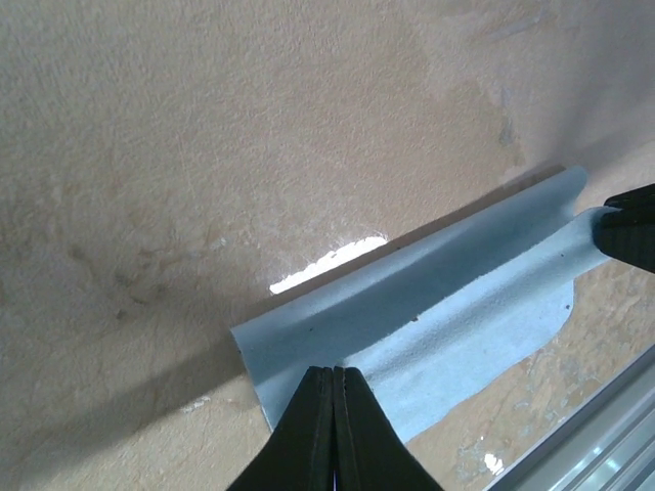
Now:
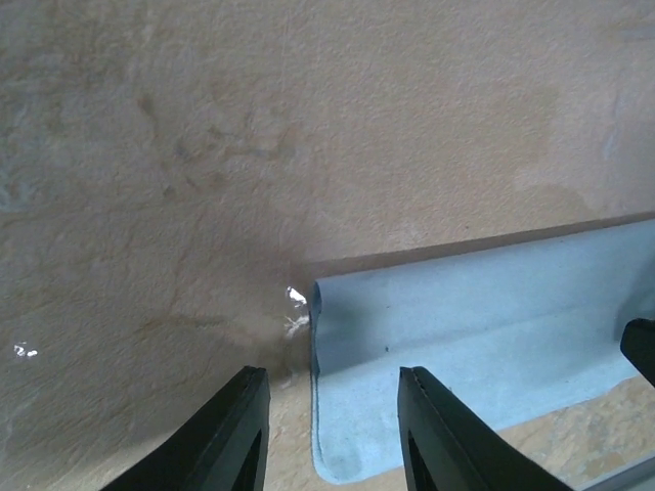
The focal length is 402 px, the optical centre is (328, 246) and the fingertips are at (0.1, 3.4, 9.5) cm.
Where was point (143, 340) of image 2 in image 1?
[140, 438]
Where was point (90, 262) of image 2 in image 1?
[71, 395]
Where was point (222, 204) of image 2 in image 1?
[172, 308]
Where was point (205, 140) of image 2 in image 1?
[138, 263]
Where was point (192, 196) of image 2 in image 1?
[144, 311]
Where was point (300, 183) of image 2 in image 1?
[235, 266]
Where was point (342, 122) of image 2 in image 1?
[256, 203]
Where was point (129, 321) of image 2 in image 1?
[122, 429]
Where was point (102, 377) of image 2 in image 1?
[114, 480]
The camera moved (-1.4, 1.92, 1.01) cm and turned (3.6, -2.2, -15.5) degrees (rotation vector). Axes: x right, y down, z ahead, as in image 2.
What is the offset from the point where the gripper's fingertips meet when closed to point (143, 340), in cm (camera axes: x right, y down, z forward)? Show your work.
Match in image 1: (140, 438)
Lens distortion: small
Without the rotation = (140, 438) rotated by (-3.6, 2.2, 15.5) degrees = (105, 409)
Shift in y = 409 - 340 = 69 px
Pixels from centre = 409 - 246 = 163 px
Depth = (focal length * move down - pixels from centre * move ahead) / shift = (402 * 1.92 - 163 * 1.01) / 69 = (771.84 - 164.63) / 69 = 607.21 / 69 = 8.8 cm
Right of the camera = (x - centre x) * depth / focal length = (143 - 328) * 8.8 / 402 = -4.0 cm
Down from the camera = (y - centre y) * depth / focal length = (340 - 246) * 8.8 / 402 = 2.1 cm
From the fingertips = (right, down, depth) - fingertips = (-4.0, 2.1, 8.8) - (0.1, 3.4, 9.5) = (-4.1, -1.3, -0.7) cm
If I closed now, would that point be between the fingertips? maybe
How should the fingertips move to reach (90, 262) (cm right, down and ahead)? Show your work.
Match in image 1: (71, 395)
Lens distortion: small
Without the rotation = (71, 395) rotated by (-3.6, 2.2, 15.5) degrees = (54, 347)
Shift in y = 347 - 262 = 85 px
Pixels from centre = 347 - 246 = 101 px
Depth = (focal length * move down - pixels from centre * move ahead) / shift = (402 * 1.92 - 101 * 1.01) / 85 = (771.84 - 102.01) / 85 = 669.83 / 85 = 7.9 cm
Right of the camera = (x - centre x) * depth / focal length = (90 - 328) * 7.9 / 402 = -4.7 cm
Down from the camera = (y - centre y) * depth / focal length = (262 - 246) * 7.9 / 402 = 0.3 cm
From the fingertips = (right, down, depth) - fingertips = (-4.7, 0.3, 7.9) - (0.1, 3.4, 9.5) = (-4.8, -3.1, -1.6) cm
If I closed now, would that point be between the fingertips? no
